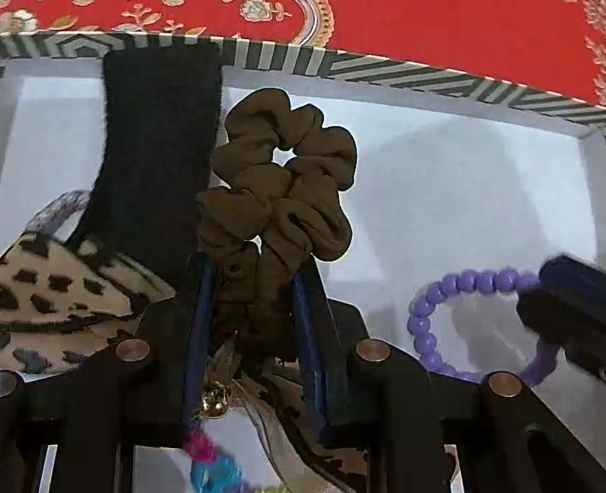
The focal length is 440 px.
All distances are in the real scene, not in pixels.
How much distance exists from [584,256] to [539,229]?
0.040 meters

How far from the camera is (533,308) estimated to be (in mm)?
124

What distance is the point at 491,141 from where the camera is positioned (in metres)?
0.213

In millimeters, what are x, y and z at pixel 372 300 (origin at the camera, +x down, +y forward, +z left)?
(24, 187, -30)

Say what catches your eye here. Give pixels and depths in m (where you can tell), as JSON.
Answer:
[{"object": "tray", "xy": [468, 191], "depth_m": 0.205}, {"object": "multicolour bead bracelet", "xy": [226, 476]}, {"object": "purple bead bracelet", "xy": [461, 319]}, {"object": "black fuzzy band", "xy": [162, 141]}, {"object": "brown scrunchie", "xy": [283, 191], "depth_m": 0.118}, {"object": "leopard-print hair tie", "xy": [55, 305]}]

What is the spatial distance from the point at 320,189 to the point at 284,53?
73mm

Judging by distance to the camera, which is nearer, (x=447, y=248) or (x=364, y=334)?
(x=364, y=334)

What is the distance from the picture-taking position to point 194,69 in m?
0.151

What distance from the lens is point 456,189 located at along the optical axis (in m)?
0.204

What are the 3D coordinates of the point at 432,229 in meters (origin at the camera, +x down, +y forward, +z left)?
(-0.007, 0.198, -0.060)

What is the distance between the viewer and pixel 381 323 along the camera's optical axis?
0.187 metres

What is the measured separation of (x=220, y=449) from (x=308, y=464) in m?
0.074

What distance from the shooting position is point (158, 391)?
7.3cm

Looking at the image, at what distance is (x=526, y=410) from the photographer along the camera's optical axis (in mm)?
66

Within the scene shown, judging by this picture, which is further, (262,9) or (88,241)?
(262,9)

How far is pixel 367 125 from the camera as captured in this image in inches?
7.79

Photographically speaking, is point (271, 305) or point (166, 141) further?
point (166, 141)

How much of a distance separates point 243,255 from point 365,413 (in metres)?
0.055
